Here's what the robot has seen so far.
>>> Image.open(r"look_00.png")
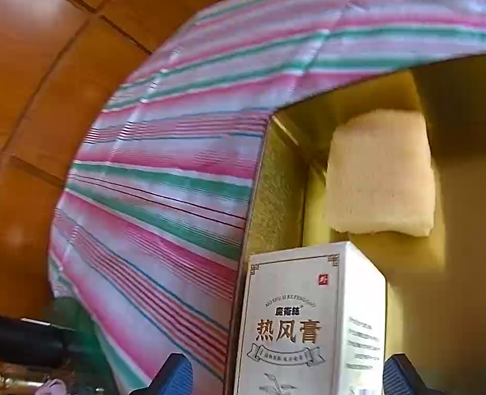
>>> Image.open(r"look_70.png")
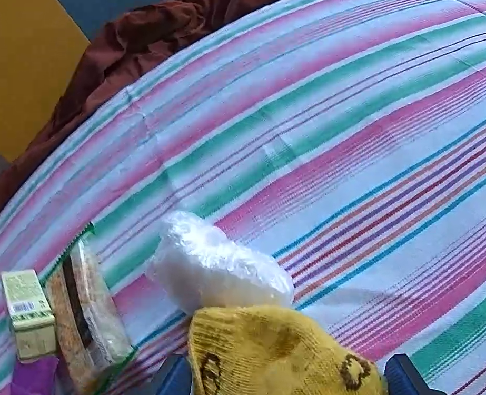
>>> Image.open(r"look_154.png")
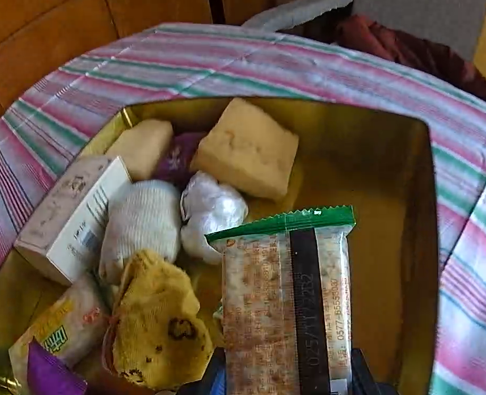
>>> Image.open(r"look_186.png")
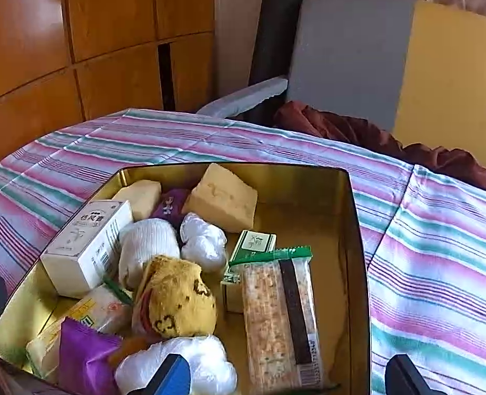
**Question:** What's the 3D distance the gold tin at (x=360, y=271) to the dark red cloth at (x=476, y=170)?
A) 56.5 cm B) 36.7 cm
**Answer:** B

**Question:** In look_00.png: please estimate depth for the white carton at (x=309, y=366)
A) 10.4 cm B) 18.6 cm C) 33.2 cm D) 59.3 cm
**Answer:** A

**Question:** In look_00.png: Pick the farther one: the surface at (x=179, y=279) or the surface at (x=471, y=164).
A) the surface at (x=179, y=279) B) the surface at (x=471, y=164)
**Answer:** A

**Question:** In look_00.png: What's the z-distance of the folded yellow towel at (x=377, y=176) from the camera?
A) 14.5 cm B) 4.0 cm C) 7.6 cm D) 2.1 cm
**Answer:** A

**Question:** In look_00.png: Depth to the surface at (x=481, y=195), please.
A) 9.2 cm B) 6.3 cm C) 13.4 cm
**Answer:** C

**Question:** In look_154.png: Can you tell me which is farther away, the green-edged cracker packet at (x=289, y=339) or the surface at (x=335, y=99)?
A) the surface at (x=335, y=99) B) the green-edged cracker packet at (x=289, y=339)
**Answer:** A

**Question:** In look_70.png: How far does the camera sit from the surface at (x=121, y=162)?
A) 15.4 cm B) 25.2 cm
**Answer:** B

